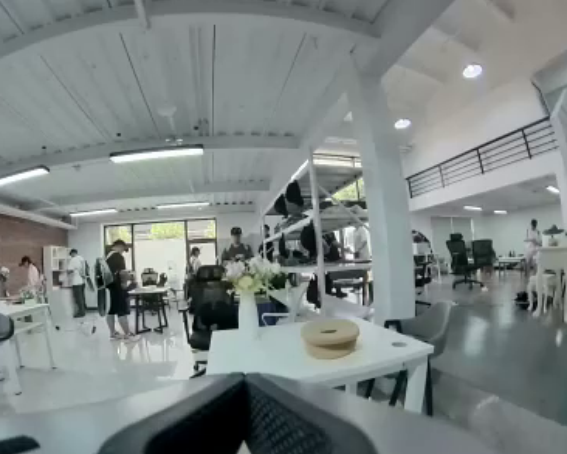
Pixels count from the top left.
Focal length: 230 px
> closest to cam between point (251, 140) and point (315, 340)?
The nearer one is point (315, 340).
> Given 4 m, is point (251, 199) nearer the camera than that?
No.
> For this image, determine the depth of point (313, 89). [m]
Depth: 2.41 m.
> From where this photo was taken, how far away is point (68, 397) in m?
Around 1.19 m.
